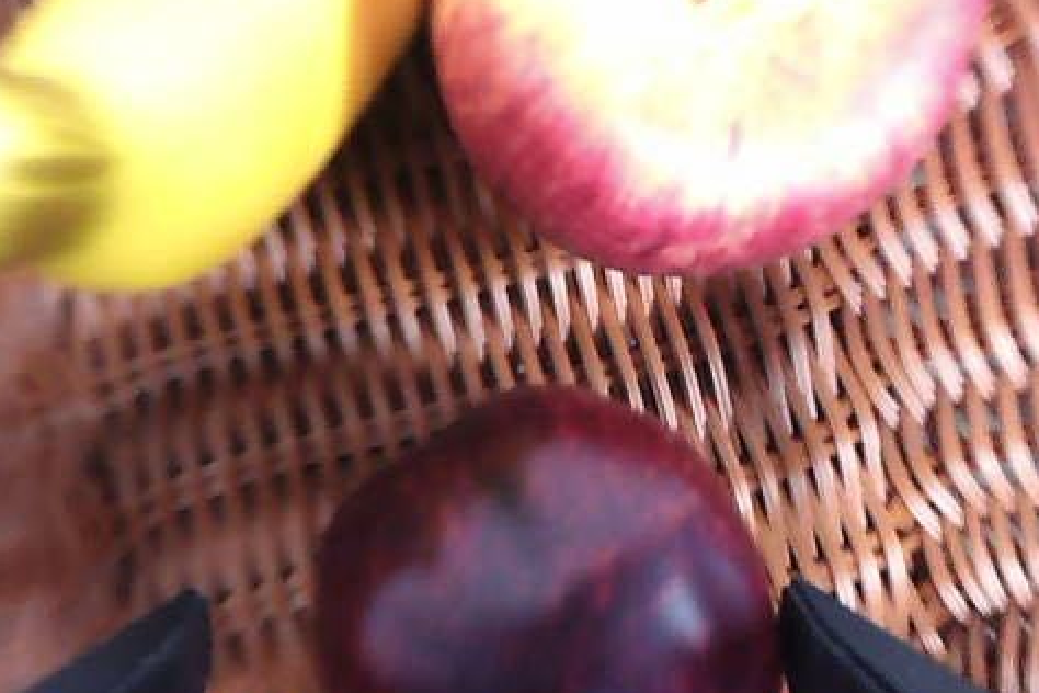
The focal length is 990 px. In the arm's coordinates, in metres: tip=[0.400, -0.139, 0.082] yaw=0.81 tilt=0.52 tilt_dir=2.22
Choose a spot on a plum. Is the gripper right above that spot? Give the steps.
Plum: at (549, 632)
Going straight down, the gripper lands at: (506, 613)
Gap right in the picture ≈ 0.004 m
Gap up in the picture ≈ -0.001 m
Picture right, in the arm's axes = (cos(yaw), sin(yaw)) = (cos(0.81), sin(0.81)) = (0.689, 0.724)
Picture up, in the arm's axes = (-sin(yaw), cos(yaw)) = (-0.724, 0.689)
Move = gap right * picture right + gap up * picture up = 0.004 * (0.689, 0.724) + (-0.001) * (-0.724, 0.689) = (0.003, 0.002) m
Target = tip + move = (0.400, -0.139) + (0.003, 0.002) = (0.403, -0.137) m
Length of the move = sqrt(0.003^2 + 0.002^2) = 0.004 m
Lined up (within 0.02 m)? 0.004 < 0.02, so yes
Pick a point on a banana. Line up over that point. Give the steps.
Banana: at (130, 91)
Going straight down, the gripper lands at: (506, 613)
Gap right in the picture ≈ -0.040 m
Gap up in the picture ≈ 0.055 m
Picture right, in the arm's axes = (cos(yaw), sin(yaw)) = (cos(0.81), sin(0.81)) = (0.689, 0.724)
Picture up, in the arm's axes = (-sin(yaw), cos(yaw)) = (-0.724, 0.689)
Move = gap right * picture right + gap up * picture up = -0.040 * (0.689, 0.724) + 0.055 * (-0.724, 0.689) = (-0.067, 0.009) m
Target = tip + move = (0.400, -0.139) + (-0.067, 0.009) = (0.333, -0.130) m
Length of the move = sqrt((-0.067)^2 + 0.009^2) = 0.068 m
Lined up before moving (within 0.02 m)? 0.068 >= 0.02, so no
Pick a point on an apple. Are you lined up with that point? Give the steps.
Apple: at (715, 47)
Going straight down, the gripper lands at: (506, 613)
Gap right in the picture ≈ 0.023 m
Gap up in the picture ≈ 0.065 m
Picture right, in the arm's axes = (cos(yaw), sin(yaw)) = (cos(0.81), sin(0.81)) = (0.689, 0.724)
Picture up, in the arm's axes = (-sin(yaw), cos(yaw)) = (-0.724, 0.689)
Move = gap right * picture right + gap up * picture up = 0.023 * (0.689, 0.724) + 0.065 * (-0.724, 0.689) = (-0.031, 0.061) m
Target = tip + move = (0.400, -0.139) + (-0.031, 0.061) = (0.369, -0.078) m
Length of the move = sqrt((-0.031)^2 + 0.061^2) = 0.068 m
Lined up (within 0.02 m)? 0.068 >= 0.02, so no
